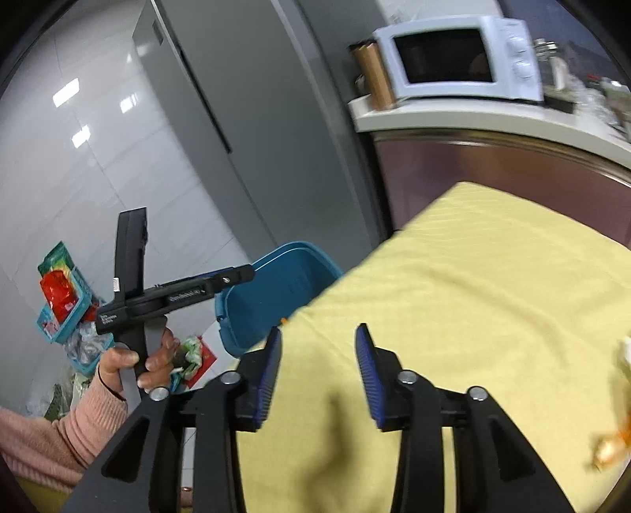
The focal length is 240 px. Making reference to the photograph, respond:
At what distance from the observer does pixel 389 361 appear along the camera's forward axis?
88 mm

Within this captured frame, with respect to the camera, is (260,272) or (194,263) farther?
(194,263)

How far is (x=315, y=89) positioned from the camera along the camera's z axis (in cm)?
43.1

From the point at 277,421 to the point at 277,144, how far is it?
0.686 meters

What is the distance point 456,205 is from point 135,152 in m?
1.317

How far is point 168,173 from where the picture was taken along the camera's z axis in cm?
99.4

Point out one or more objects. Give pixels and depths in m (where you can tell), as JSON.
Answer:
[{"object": "white microwave", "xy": [457, 59]}, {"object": "teal basket", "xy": [59, 311]}, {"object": "counter", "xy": [473, 118], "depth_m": 0.346}, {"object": "yellow-covered desk", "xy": [473, 296], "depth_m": 0.179}, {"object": "brown cylinder", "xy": [372, 77], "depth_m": 0.439}, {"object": "orange-brown scrap", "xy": [609, 450]}]

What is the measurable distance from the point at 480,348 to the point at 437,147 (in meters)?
0.489

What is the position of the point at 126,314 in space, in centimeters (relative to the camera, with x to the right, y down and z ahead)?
(-16.5, 3.7, 15.8)

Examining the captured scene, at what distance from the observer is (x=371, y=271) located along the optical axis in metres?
0.244

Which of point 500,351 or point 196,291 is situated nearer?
point 500,351

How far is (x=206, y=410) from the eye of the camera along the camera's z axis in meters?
0.059

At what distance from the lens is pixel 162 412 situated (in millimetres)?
55

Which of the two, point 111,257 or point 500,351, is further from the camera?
point 111,257

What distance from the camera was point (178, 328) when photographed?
1284mm

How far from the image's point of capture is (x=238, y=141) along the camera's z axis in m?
0.716

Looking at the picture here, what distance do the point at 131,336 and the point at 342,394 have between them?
0.639 ft

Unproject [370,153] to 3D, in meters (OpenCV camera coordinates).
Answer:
(0.145, -0.330, 0.605)
